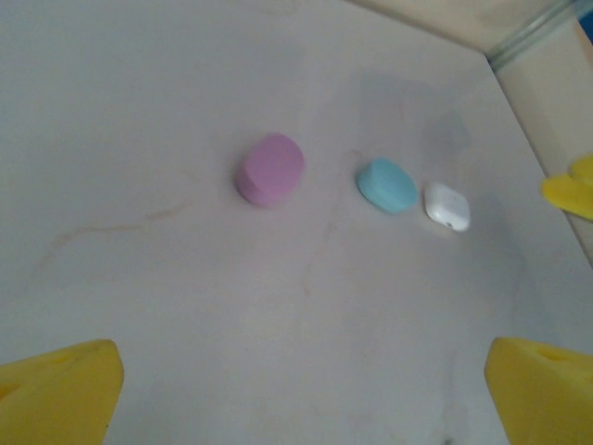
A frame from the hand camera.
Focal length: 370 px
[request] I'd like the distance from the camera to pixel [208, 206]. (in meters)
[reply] 0.253
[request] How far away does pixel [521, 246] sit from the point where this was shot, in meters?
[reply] 0.477
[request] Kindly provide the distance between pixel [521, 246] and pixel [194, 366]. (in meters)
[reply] 0.447
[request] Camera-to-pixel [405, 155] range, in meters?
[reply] 0.408
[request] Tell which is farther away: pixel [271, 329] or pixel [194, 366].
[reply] pixel [271, 329]
